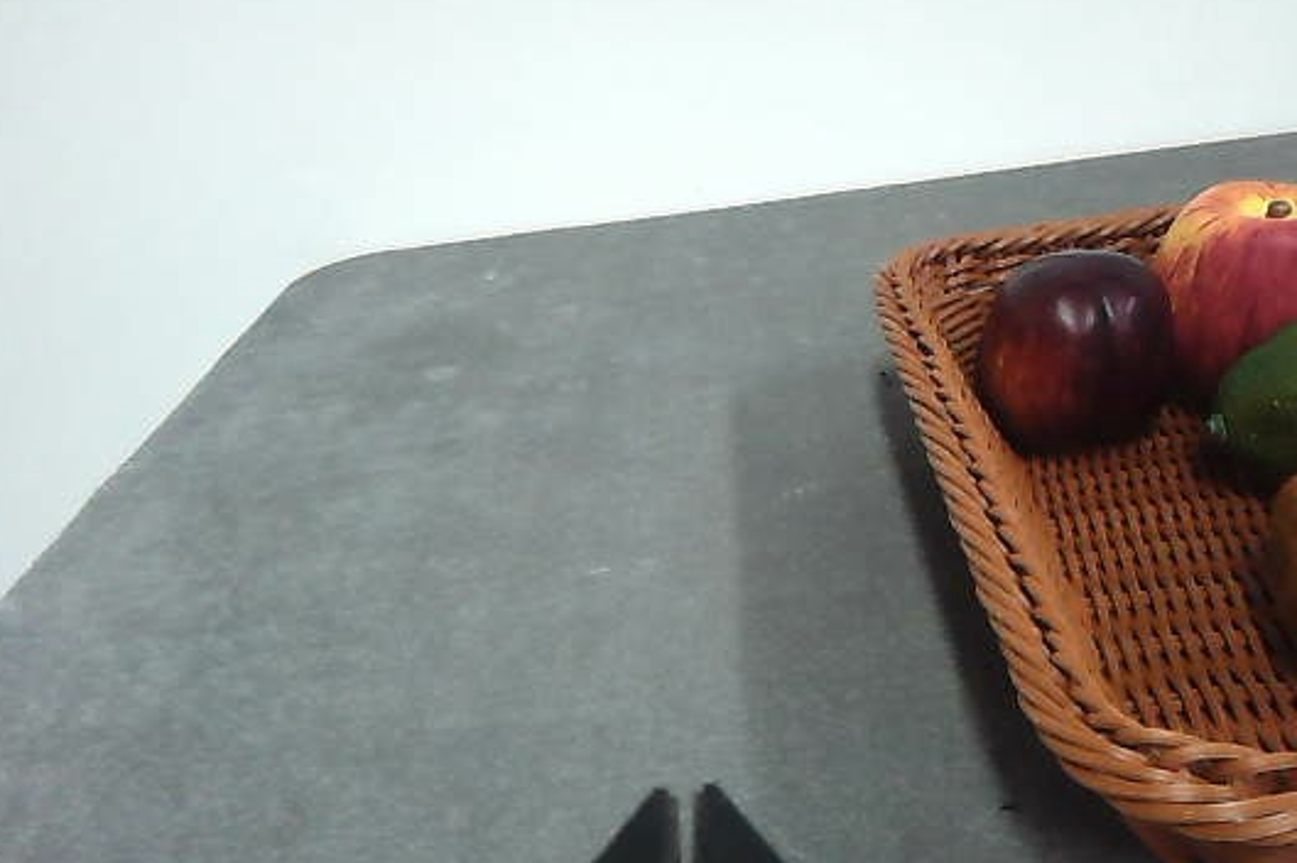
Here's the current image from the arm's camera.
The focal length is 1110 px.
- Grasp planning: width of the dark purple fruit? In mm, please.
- 59 mm.
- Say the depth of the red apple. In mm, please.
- 341 mm.
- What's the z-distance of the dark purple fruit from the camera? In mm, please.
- 346 mm.
